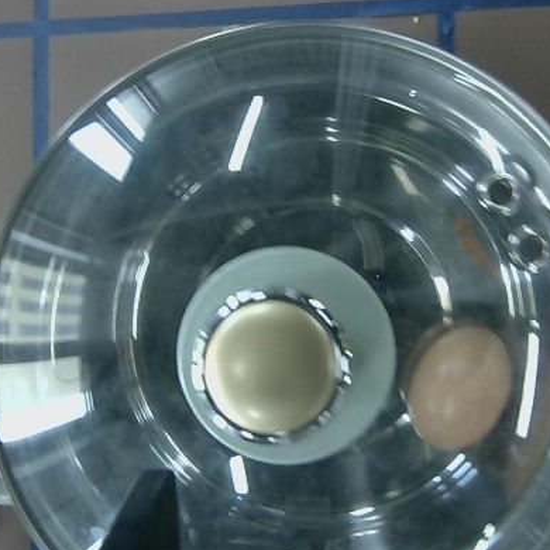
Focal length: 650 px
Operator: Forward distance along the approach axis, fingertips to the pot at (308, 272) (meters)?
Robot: Around 0.057 m.
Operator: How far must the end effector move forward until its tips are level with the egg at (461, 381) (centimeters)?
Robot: Around 13.2 cm.
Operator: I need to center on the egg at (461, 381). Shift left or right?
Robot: Right.
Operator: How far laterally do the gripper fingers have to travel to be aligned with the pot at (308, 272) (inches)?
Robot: 0.7 in to the left.
